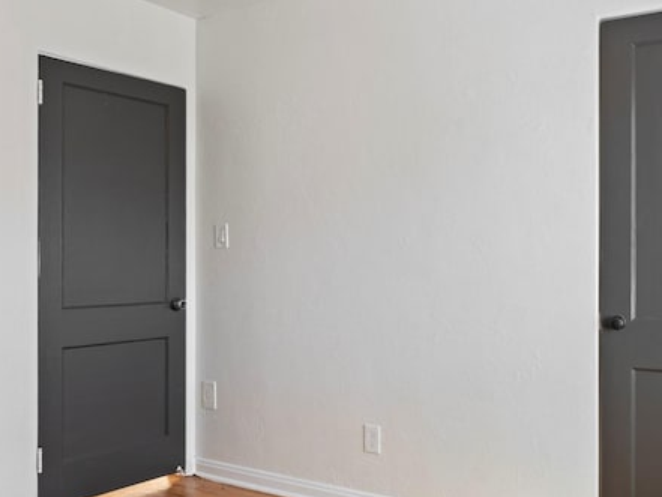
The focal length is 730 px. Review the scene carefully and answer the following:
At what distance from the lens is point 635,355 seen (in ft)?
8.93

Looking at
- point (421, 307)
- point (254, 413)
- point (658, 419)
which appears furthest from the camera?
point (254, 413)

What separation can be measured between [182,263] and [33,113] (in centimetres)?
108

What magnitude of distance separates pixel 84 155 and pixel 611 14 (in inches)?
94.1

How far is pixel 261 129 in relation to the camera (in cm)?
382

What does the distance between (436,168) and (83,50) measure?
174cm

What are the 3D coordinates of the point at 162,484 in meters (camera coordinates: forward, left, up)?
(3.88, 0.88, -1.24)

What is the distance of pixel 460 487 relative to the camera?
3.10m

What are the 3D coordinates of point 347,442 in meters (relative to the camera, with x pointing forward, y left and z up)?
(3.46, -0.08, -0.92)

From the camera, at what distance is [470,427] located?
3.08 meters

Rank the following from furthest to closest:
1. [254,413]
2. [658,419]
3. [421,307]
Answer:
[254,413], [421,307], [658,419]

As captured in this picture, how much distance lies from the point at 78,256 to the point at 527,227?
204cm

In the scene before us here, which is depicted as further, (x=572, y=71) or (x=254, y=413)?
(x=254, y=413)

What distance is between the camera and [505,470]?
9.77ft

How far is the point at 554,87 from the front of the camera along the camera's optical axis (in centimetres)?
289

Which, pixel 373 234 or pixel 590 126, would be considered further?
pixel 373 234

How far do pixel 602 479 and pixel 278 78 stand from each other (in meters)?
2.41

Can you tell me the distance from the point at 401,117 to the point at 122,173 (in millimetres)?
1412

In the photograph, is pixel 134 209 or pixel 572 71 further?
pixel 134 209

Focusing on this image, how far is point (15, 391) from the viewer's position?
3.21 metres

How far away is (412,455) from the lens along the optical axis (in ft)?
10.6

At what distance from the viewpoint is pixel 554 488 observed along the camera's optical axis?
2857mm

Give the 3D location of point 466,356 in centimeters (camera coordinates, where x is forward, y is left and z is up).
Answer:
(309, -58, -46)
